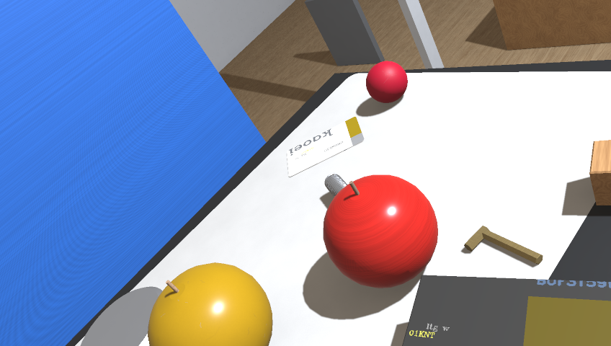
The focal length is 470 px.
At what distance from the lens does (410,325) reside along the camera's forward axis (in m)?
0.238

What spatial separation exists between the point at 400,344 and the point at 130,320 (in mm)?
214

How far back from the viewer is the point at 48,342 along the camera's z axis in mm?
749

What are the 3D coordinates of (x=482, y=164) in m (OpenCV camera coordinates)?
(0.135, -0.006, 0.356)

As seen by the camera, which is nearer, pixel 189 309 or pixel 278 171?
pixel 189 309

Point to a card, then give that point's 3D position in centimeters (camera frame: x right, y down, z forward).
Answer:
(324,146), at (2.0, -2.8, 49.1)

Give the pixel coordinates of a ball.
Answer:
(386,81)

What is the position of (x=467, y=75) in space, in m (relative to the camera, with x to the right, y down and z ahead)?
(0.160, -0.096, 0.460)

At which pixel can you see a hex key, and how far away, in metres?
(503, 244), 0.288 metres

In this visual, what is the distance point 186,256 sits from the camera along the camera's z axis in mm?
464

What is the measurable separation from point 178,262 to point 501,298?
327 millimetres

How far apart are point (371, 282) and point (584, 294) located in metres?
0.116

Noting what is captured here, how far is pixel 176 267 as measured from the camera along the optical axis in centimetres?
45.8

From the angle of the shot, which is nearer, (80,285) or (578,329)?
(578,329)

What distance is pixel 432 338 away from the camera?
0.227m

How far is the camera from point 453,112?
0.426m

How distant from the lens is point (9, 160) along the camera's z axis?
683mm

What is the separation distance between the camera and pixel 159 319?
0.287 metres

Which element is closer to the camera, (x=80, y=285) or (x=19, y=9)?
(x=19, y=9)

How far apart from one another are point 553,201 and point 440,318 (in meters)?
0.126
